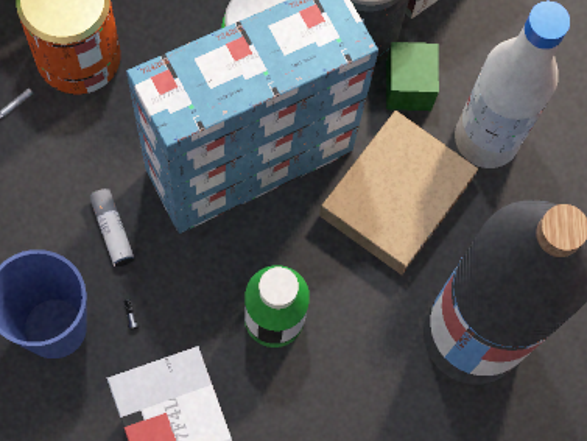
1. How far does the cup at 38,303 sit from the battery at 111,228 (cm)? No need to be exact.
9
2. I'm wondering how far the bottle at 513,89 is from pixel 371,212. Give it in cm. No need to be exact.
17
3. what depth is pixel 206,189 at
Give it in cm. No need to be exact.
102
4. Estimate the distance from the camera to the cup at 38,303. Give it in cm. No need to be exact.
106
